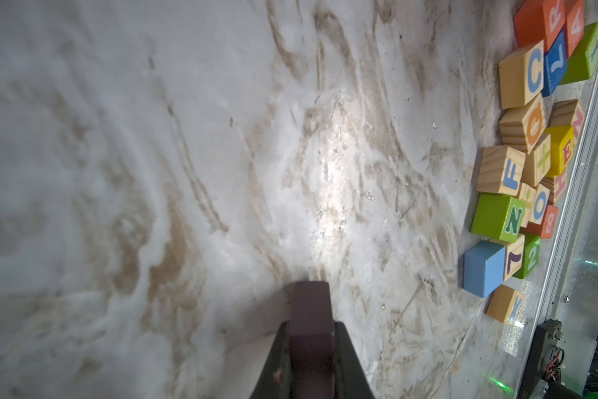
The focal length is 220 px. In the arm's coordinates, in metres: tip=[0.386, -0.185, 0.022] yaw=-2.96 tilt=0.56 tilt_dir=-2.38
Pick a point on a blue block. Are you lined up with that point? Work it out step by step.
Blue block: at (484, 258)
Going straight down, the gripper lands at: (304, 317)
Gap right in the image ≈ 0.136 m
Gap up in the image ≈ 0.005 m
Image right, in the arm's axes = (cos(yaw), sin(yaw)) = (cos(-2.96), sin(-2.96)) = (-0.984, -0.181)
Image up, in the arm's axes = (-sin(yaw), cos(yaw)) = (0.181, -0.984)
Move = gap right * image right + gap up * image up = 0.136 * (-0.984, -0.181) + 0.005 * (0.181, -0.984) = (-0.133, -0.030) m
Goal = tip + move = (0.386, -0.185) + (-0.133, -0.030) = (0.253, -0.215) m
Distance to move = sqrt((-0.133)^2 + (-0.030)^2) = 0.136 m
Lined up (within 0.02 m)? 0.136 >= 0.02, so no
